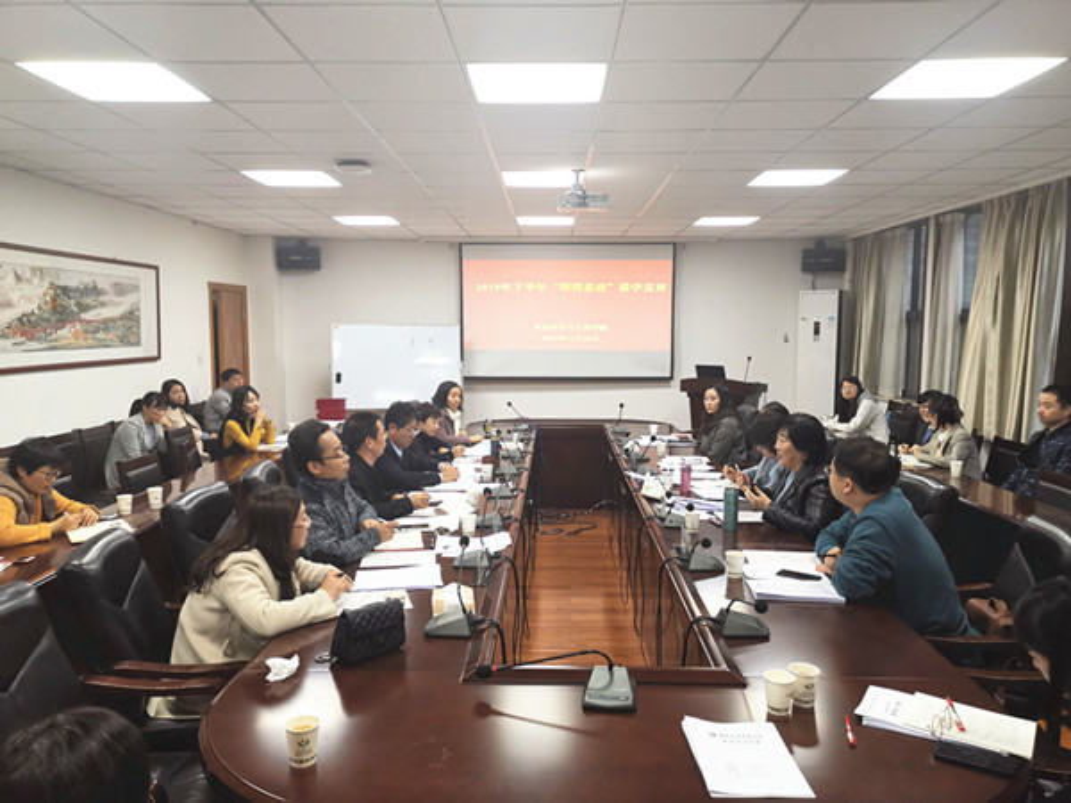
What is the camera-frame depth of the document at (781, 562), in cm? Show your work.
Opposite edges: (744, 564), (816, 564)
True size across the view ≈ 27.2 cm
Size in the image = 816 - 744 = 72 px
Focal length ≈ 830 px
Distance = focal length × true size / size in the image = 830 × 27.2 / 72 = 313.6 cm
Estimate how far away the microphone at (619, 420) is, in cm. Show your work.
Opposite edges: (619, 402), (624, 437)
True size across the view ≈ 30.8 cm
Size in the image = √((624 - 619)² + (437 - 402)²) = 35 px
Distance = focal length × true size / size in the image = 830 × 30.8 / 35 = 730.4 cm
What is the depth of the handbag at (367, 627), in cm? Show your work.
Opposite edges: (332, 635), (406, 635)
True size across the view ≈ 21.2 cm
Size in the image = 406 - 332 = 74 px
Distance = focal length × true size / size in the image = 830 × 21.2 / 74 = 237.8 cm
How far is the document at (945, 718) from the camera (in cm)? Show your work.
Opposite edges: (859, 702), (1035, 740)
True size across the view ≈ 40.1 cm
Size in the image = √((1035 - 859)² + (740 - 702)²) = 180 px
Distance = focal length × true size / size in the image = 830 × 40.1 / 180 = 184.9 cm
